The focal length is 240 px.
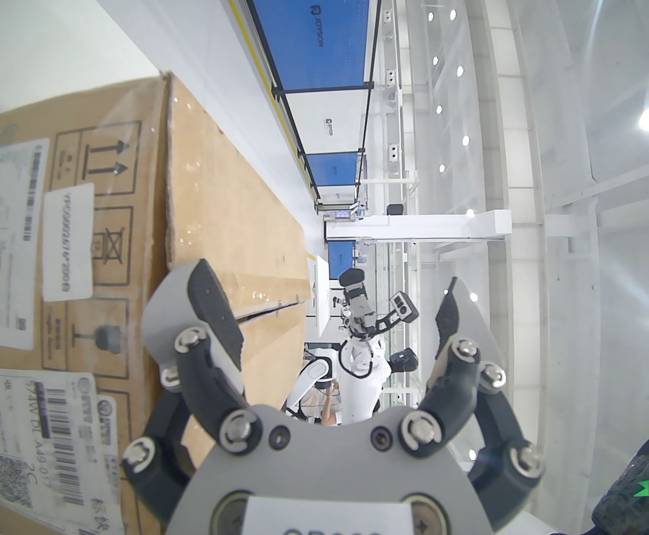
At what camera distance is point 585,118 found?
9.500 feet

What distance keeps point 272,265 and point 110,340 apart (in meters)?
0.143

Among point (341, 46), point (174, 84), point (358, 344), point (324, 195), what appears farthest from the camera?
point (324, 195)

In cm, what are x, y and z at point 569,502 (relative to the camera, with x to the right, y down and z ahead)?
(345.5, 341.5, 290.6)

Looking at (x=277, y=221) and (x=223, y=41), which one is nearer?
(x=277, y=221)

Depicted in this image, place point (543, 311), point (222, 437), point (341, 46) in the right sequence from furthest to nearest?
point (543, 311) → point (341, 46) → point (222, 437)

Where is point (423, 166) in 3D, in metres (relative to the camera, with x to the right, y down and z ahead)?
(2.285, -2.494, 5.930)

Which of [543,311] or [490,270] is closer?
[543,311]

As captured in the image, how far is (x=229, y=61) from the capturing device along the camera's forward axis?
1.698 meters

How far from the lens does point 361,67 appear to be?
239.1cm

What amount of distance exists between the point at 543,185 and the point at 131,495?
211.54 inches

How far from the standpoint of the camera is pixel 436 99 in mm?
5420

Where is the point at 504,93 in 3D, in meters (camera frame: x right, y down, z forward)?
(2.997, -3.003, 3.929)

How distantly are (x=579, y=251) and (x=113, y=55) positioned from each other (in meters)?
4.930

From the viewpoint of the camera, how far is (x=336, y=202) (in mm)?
5909

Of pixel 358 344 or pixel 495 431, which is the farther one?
pixel 358 344

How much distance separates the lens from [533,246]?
3954 mm

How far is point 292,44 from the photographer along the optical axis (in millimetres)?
2112

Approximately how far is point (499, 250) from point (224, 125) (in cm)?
483.1

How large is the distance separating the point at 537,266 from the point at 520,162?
178.6cm

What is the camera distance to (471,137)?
15.550ft

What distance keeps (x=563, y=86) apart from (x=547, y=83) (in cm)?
36.4

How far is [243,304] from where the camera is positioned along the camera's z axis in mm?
166
